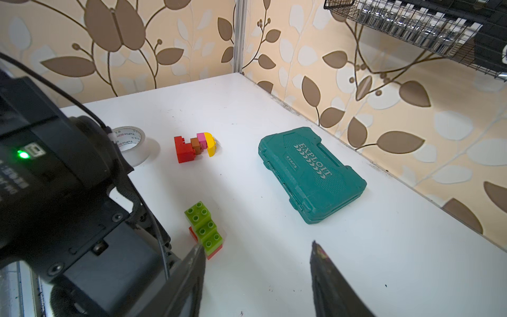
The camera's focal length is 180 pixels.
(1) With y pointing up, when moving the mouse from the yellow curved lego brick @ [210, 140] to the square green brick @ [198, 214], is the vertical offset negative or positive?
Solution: negative
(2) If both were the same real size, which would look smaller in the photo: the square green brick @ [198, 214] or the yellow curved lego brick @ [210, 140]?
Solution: the yellow curved lego brick
